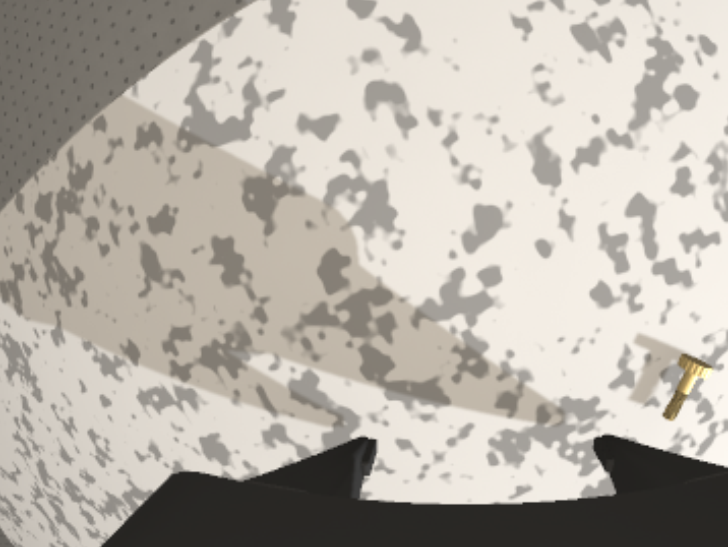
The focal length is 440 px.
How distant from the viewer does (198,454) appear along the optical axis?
0.156 meters

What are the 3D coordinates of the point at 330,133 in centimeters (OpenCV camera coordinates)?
(-1.0, -3.9, 12.1)

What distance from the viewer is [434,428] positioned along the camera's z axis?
0.443 feet

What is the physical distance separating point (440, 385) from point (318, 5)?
0.392 ft

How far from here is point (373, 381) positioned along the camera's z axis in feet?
0.443

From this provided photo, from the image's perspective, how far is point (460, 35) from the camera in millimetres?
109

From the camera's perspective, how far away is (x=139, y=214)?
13.9 cm

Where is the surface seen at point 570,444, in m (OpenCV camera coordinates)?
(0.065, 0.059, 0.129)

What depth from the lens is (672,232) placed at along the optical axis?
109mm

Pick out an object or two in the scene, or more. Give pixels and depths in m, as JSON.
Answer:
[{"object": "bolt", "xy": [686, 383], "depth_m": 0.110}]

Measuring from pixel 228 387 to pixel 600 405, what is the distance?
0.122 m

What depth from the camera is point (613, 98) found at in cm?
10.4

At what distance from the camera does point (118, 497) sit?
0.175 m
